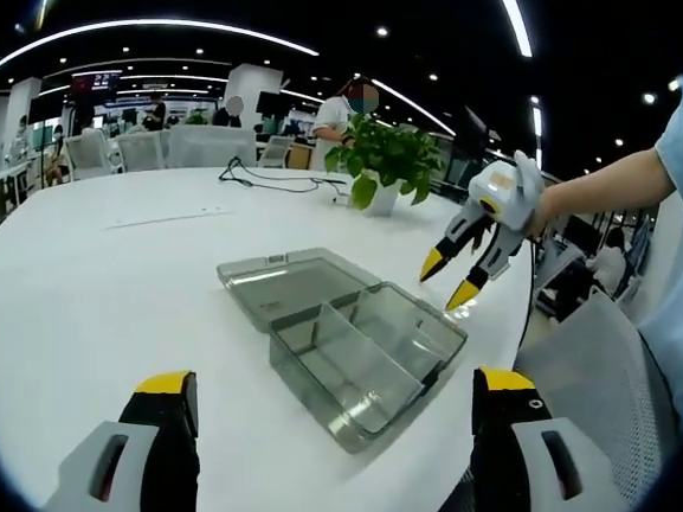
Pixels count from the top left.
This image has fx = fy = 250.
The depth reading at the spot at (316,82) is 463.3 centimeters.
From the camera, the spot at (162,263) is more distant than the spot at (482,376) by 19.0 centimeters.
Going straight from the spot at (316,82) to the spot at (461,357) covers 598.9 centimeters.
